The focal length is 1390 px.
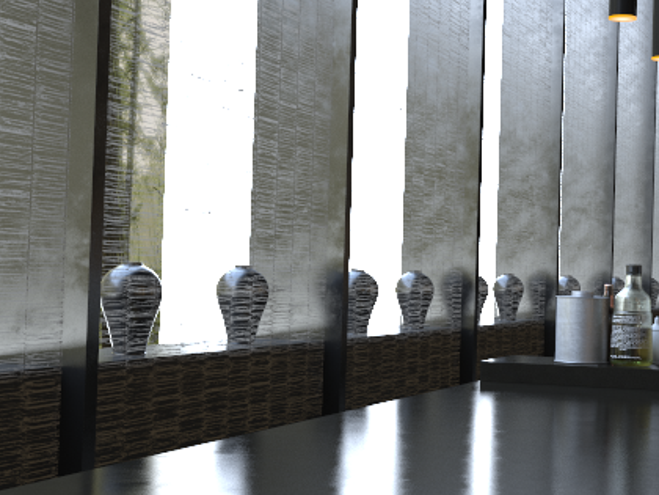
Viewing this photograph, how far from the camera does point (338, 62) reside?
4585mm

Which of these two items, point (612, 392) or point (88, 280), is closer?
point (88, 280)

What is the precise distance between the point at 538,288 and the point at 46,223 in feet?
14.3

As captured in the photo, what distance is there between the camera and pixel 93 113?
3183 mm

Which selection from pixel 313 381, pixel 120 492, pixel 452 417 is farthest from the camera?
pixel 313 381

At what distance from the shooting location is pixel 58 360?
3.18m

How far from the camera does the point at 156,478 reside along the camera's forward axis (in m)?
2.16

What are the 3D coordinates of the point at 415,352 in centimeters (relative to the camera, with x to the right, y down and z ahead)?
(34, 41, 542)

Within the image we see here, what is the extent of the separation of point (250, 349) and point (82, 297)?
0.97 meters

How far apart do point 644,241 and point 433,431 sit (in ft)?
24.8

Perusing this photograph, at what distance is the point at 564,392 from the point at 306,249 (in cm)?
100

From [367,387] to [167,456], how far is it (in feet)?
8.54

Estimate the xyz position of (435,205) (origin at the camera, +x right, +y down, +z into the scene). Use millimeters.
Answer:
(461, -184, 6019)

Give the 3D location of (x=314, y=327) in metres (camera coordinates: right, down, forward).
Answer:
(-0.04, 0.26, 4.50)

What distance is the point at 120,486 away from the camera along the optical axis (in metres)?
2.08

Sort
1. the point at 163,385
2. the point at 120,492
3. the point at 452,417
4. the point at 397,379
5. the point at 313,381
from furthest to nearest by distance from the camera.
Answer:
1. the point at 397,379
2. the point at 313,381
3. the point at 163,385
4. the point at 452,417
5. the point at 120,492

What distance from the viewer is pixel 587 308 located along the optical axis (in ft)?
13.7

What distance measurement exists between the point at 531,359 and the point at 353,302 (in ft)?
2.97

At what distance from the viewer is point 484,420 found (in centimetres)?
308

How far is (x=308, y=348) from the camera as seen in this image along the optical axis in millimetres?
4461

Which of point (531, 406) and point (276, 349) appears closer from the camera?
point (531, 406)

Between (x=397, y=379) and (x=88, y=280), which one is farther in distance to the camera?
(x=397, y=379)

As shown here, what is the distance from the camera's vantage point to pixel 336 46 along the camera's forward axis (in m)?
4.59
